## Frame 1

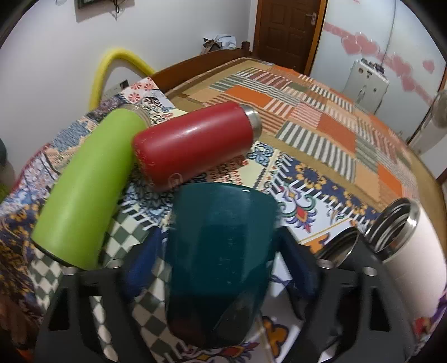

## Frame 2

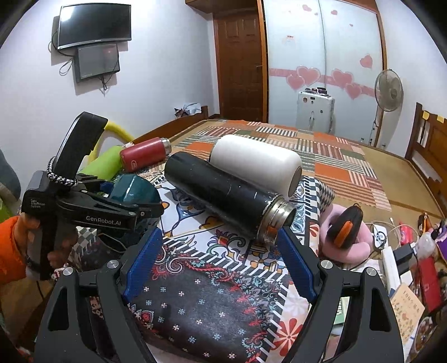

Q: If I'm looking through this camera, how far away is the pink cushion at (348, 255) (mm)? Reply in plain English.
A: Estimated at 295mm.
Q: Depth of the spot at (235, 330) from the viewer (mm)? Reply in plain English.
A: About 115mm from the camera.
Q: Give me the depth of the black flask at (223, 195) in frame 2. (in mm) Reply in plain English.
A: I'd say 199mm.
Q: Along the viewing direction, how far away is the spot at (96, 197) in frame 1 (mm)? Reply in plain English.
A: It's 112mm away.
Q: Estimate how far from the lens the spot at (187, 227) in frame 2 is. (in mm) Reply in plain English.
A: 229mm from the camera.
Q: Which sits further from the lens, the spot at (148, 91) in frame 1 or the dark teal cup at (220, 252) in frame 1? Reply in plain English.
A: I think the spot at (148, 91) in frame 1.
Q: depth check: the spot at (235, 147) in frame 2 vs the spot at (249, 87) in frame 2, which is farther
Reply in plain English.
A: The farther one is the spot at (249, 87) in frame 2.
